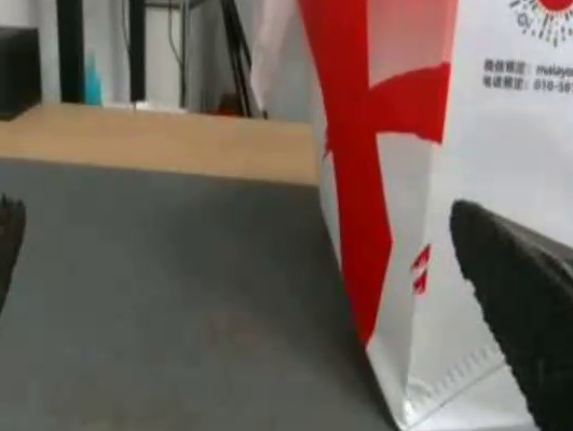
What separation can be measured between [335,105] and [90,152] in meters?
0.442

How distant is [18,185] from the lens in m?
0.563

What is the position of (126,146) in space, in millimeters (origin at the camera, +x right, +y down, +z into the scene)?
(-222, -73, 701)

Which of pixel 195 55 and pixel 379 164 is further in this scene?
pixel 195 55

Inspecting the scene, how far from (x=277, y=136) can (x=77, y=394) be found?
0.517m

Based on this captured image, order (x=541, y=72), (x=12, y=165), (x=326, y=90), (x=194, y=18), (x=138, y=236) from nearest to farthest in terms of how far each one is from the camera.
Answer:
(x=541, y=72) < (x=326, y=90) < (x=138, y=236) < (x=12, y=165) < (x=194, y=18)

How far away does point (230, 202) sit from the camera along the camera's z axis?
1.898 feet

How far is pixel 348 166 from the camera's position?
1.119 ft

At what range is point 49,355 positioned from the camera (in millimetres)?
342

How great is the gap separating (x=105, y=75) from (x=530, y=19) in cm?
123.0

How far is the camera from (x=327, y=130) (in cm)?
36.0

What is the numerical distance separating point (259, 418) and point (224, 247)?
7.36 inches

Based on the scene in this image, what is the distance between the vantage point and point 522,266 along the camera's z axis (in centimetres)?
10.9

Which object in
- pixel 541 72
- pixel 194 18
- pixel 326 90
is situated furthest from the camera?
pixel 194 18

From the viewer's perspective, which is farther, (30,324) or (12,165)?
(12,165)

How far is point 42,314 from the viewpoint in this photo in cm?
37.8

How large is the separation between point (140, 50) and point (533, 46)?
56.66 inches

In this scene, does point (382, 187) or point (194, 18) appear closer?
point (382, 187)

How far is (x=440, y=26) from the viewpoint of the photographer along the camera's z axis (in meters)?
0.285

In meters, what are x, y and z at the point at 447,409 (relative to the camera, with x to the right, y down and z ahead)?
(0.092, 0.085, 0.326)

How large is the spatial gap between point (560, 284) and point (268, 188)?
0.530 metres

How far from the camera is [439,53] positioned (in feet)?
0.938

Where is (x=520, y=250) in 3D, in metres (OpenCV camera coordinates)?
(0.044, 0.005, 0.110)
